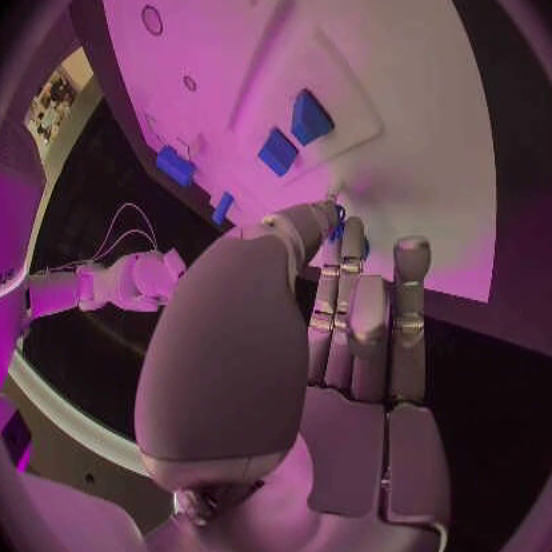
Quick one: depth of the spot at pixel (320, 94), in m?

0.071 m

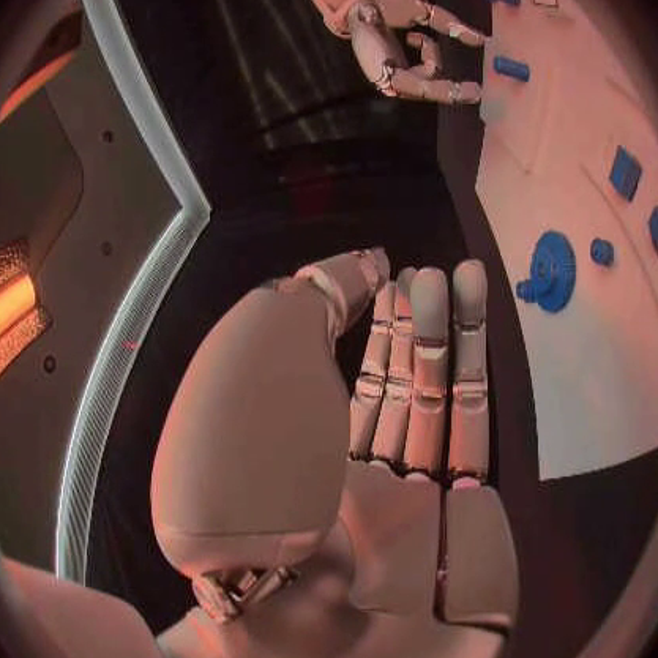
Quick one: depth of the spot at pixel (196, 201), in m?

1.242 m

